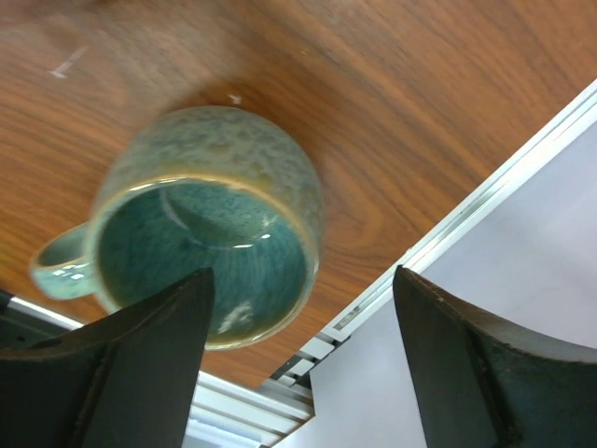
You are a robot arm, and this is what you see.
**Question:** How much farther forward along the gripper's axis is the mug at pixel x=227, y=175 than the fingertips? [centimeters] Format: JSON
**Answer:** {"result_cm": 1.5}

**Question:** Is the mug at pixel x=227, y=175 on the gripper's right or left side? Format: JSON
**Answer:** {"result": "left"}

